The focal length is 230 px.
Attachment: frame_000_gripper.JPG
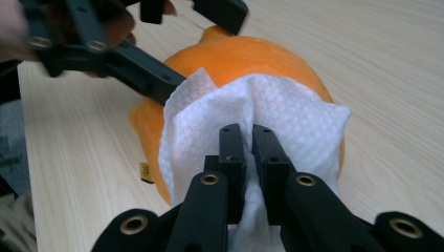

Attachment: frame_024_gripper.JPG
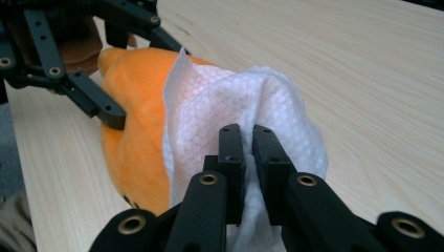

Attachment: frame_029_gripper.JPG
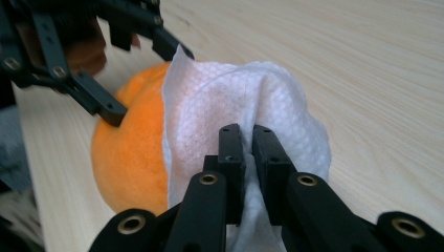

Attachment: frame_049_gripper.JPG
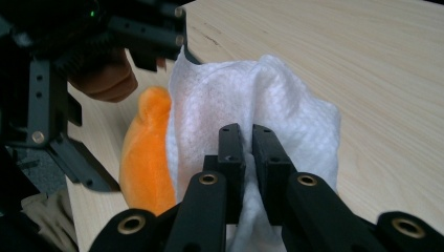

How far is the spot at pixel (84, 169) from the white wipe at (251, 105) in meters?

0.091m or so.

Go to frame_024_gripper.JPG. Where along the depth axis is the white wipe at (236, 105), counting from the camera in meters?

0.121m from the camera.

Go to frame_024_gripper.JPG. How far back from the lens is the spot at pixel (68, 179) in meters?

Maybe 0.211m.

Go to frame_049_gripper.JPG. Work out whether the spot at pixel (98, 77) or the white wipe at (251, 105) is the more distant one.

The spot at pixel (98, 77) is more distant.

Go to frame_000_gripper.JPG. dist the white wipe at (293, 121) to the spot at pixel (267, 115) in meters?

Close to 0.013m.

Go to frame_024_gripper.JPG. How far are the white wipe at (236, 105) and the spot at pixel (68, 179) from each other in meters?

Best guess: 0.186m.

